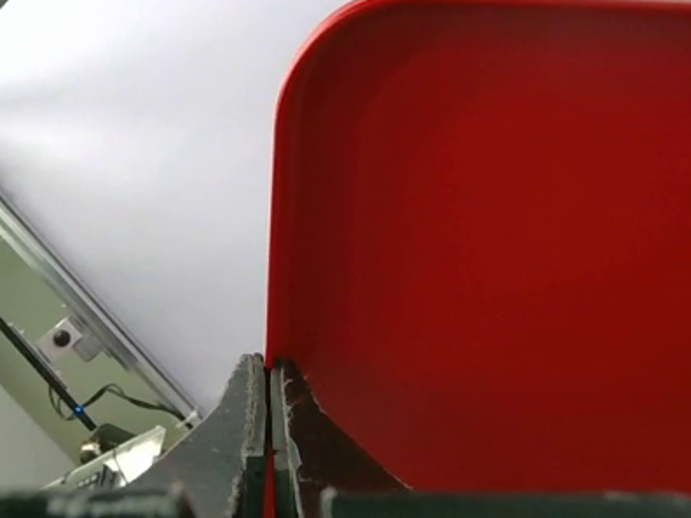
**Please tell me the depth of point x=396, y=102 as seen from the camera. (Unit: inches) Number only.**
5.4

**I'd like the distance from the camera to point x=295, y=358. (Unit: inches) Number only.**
5.6

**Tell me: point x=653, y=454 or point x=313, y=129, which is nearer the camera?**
point x=313, y=129

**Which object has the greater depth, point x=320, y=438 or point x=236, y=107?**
point x=236, y=107

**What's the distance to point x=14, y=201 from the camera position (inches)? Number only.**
35.2

